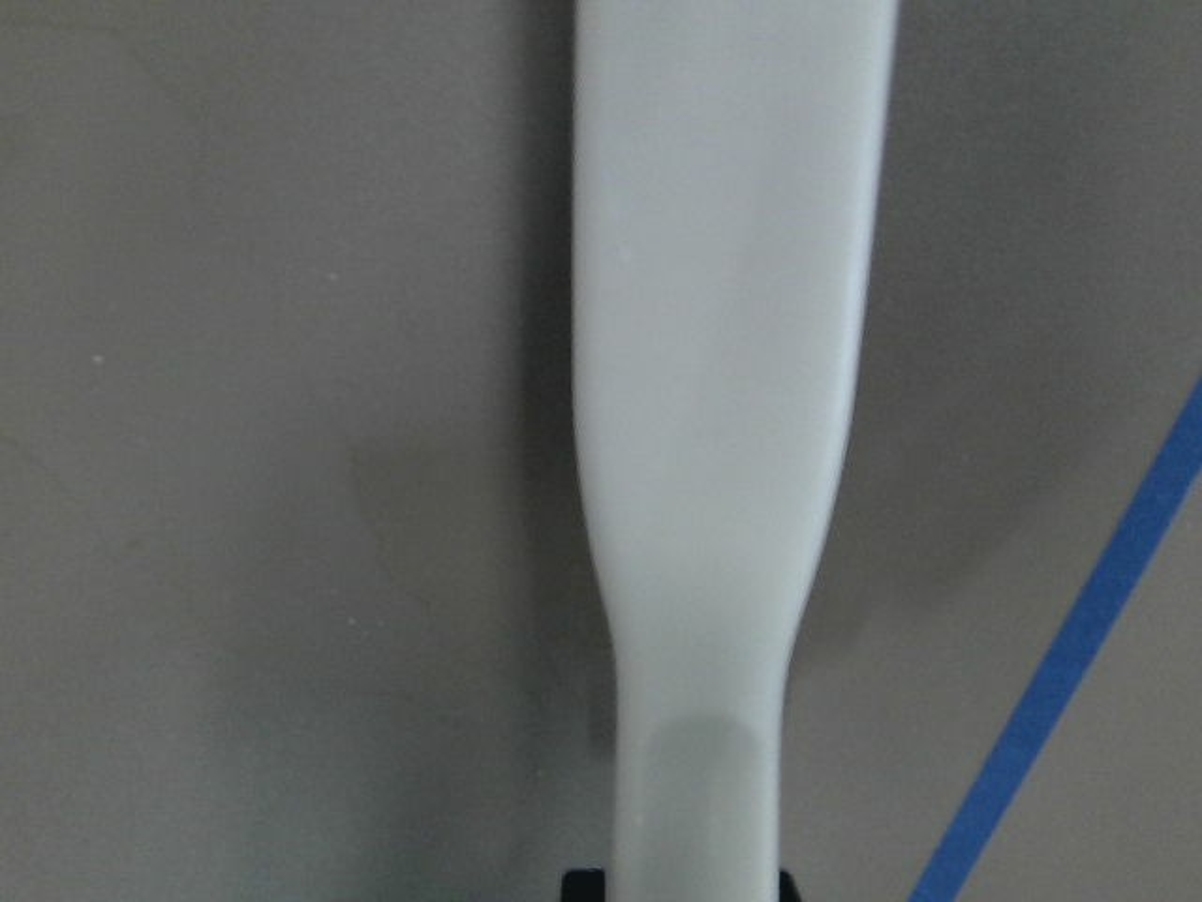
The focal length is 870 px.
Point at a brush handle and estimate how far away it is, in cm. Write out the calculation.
Location: (727, 117)
Opposite edges: (579, 448), (842, 452)
Size in pixels = √((842 - 579)² + (452 - 448)²) = 263 px
Physical size ≈ 4.1 cm
Distance from the camera = focal length · physical size / size in pixels = 870 · 4.1 / 263 = 13.6 cm
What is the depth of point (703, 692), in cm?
13.5
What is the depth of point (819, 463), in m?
0.13
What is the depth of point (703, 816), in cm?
13.5
